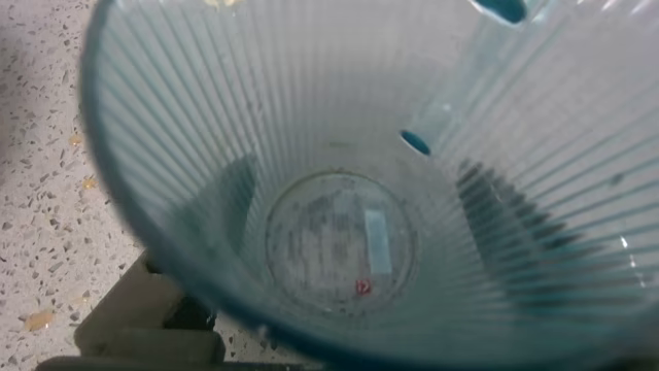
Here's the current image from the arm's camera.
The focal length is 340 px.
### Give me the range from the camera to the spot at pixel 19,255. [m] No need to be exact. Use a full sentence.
The spot at pixel 19,255 is at a depth of 0.13 metres.

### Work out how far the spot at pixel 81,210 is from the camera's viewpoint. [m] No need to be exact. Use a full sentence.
The depth at the spot at pixel 81,210 is 0.14 metres.

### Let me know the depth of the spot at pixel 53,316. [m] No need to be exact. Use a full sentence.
The spot at pixel 53,316 appears at a camera distance of 0.12 metres.

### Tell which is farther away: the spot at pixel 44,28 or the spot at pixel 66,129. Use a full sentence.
Looking at the spot at pixel 44,28 and the spot at pixel 66,129, the one further back is the spot at pixel 44,28.

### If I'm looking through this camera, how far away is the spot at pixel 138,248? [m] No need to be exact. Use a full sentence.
As far as I can tell, the spot at pixel 138,248 is 0.13 metres from the camera.

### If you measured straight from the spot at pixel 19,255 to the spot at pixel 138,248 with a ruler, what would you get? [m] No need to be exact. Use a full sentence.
Going straight from the spot at pixel 19,255 to the spot at pixel 138,248 covers 0.05 metres.

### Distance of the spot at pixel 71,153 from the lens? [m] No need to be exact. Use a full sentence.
The spot at pixel 71,153 lies at roughly 0.15 metres from the camera.

